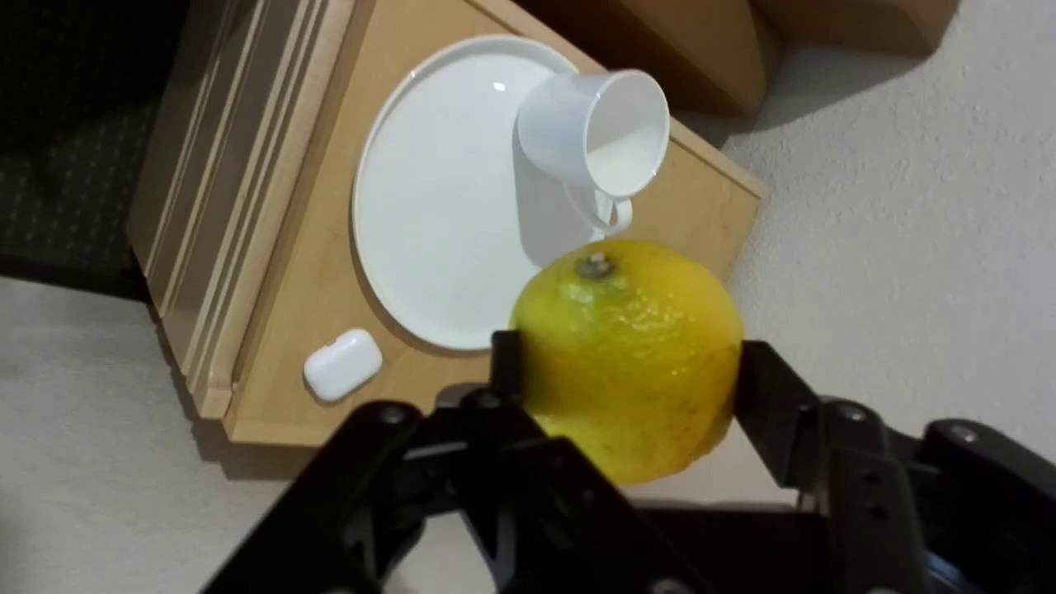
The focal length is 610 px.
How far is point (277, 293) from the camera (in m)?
0.464
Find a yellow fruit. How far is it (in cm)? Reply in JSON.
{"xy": [624, 320], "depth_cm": 14.5}
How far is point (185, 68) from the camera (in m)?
0.816
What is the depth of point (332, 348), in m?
0.487
